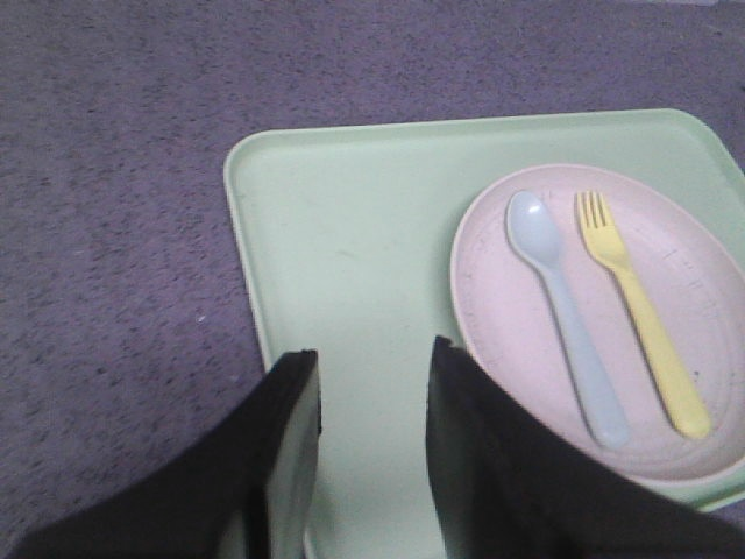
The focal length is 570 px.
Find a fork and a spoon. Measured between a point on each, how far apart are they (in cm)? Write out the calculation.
Fork: at (687, 412), depth ≈ 31.6 cm
Spoon: at (533, 238), depth ≈ 35.3 cm
Gap across the image ≈ 12.2 cm
Depth gap = 35.3 - 31.6 = 3.7 cm
Distance = √(gap across the image² + depth gap²) = √(12.2² + 3.7²) = 12.7 cm
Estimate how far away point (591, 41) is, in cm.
49.8
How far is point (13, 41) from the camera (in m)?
0.353
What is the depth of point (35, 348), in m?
0.269
